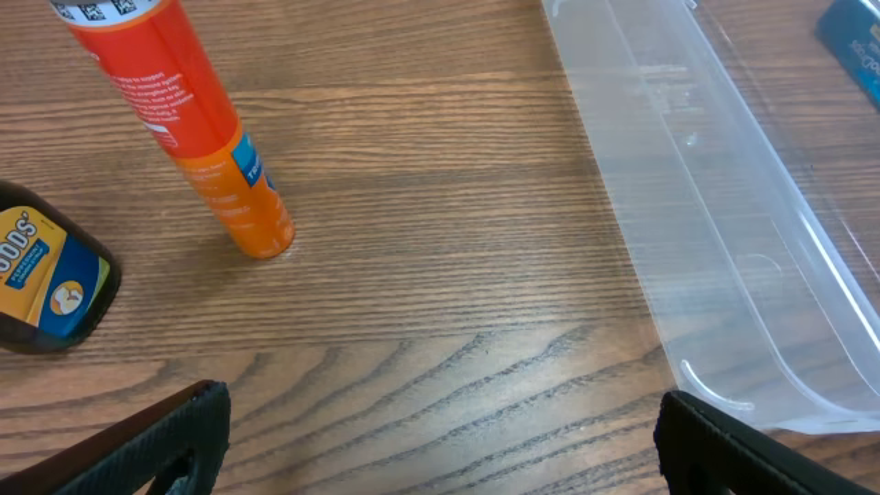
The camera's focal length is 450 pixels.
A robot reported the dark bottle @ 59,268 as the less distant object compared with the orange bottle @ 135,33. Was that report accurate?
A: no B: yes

A: no

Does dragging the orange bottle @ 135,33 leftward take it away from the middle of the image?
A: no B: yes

B: yes

